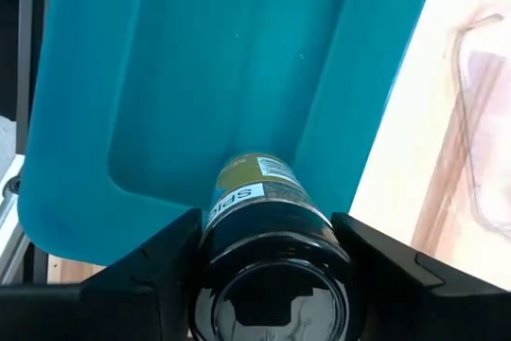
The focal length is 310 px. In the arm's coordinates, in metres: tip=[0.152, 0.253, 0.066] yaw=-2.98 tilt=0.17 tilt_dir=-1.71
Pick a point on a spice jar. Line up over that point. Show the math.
Spice jar: at (254, 189)
Where the gripper would land: (269, 223)
Offset right in the image ≈ -0.007 m
Offset up in the image ≈ 0.014 m
Image right, in the arm's axes = (cos(yaw), sin(yaw)) = (cos(-2.98), sin(-2.98)) = (-0.987, -0.161)
Image up, in the arm's axes = (-sin(yaw), cos(yaw)) = (0.161, -0.987)
Move = offset right * image right + offset up * image up = -0.007 * (-0.987, -0.161) + 0.014 * (0.161, -0.987) = (0.009, -0.013) m
Goal = tip + move = (0.152, 0.253) + (0.009, -0.013) = (0.161, 0.240) m
Length of the move = sqrt(0.009^2 + (-0.013)^2) = 0.016 m
Lined up already (within 0.02 m)? 0.016 < 0.02, so yes
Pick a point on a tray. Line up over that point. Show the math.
Tray: at (211, 85)
Where the gripper would land: (269, 223)
Offset right in the image ≈ -0.023 m
Offset up in the image ≈ 0.053 m
Image right, in the arm's axes = (cos(yaw), sin(yaw)) = (cos(-2.98), sin(-2.98)) = (-0.987, -0.161)
Image up, in the arm's axes = (-sin(yaw), cos(yaw)) = (0.161, -0.987)
Move = offset right * image right + offset up * image up = -0.023 * (-0.987, -0.161) + 0.053 * (0.161, -0.987) = (0.031, -0.049) m
Goal = tip + move = (0.152, 0.253) + (0.031, -0.049) = (0.183, 0.204) m
Length of the move = sqrt(0.031^2 + (-0.049)^2) = 0.058 m
Lined up already (within 0.02 m)? 0.058 >= 0.02, so no
